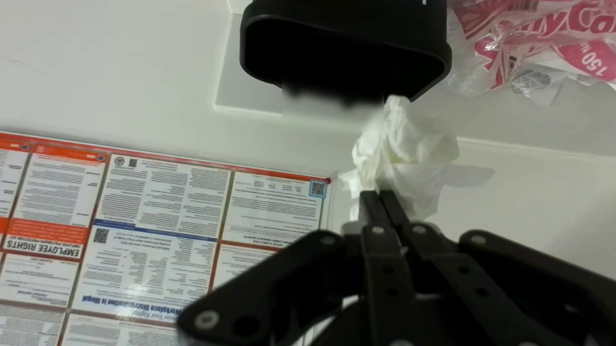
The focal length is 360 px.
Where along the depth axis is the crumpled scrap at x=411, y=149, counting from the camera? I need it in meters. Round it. 0.17 m
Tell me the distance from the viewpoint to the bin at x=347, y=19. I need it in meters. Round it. 0.30 m
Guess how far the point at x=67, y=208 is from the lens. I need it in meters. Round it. 0.58 m
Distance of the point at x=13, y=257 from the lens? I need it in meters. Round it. 0.57 m
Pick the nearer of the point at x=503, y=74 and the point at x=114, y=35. the point at x=503, y=74
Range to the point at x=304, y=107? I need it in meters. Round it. 0.58 m
